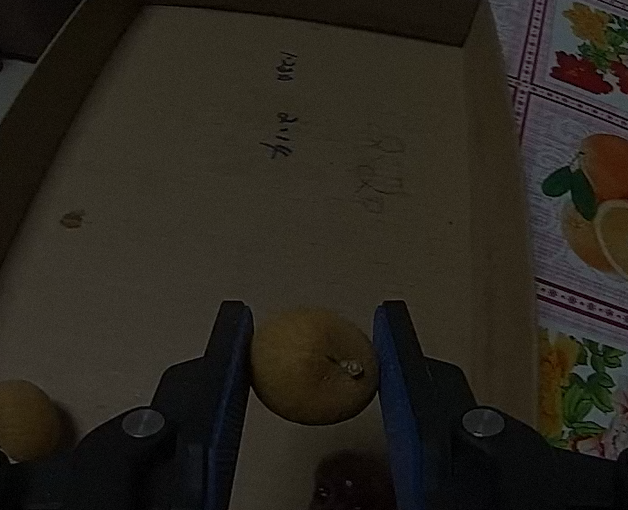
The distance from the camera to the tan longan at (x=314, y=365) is eleven centimetres.
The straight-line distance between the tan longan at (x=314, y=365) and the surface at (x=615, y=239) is nineteen centimetres.
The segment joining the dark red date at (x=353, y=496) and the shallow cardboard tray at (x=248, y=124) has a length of seventeen centimetres.
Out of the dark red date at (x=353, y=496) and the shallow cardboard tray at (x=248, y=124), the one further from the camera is the shallow cardboard tray.
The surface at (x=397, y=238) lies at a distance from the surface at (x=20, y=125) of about seventeen centimetres.
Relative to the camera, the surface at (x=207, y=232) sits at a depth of twenty-two centimetres.
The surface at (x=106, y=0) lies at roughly twenty-six centimetres from the camera.
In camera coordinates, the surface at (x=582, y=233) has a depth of twenty-four centimetres.
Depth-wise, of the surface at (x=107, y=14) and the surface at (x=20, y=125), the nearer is the surface at (x=20, y=125).
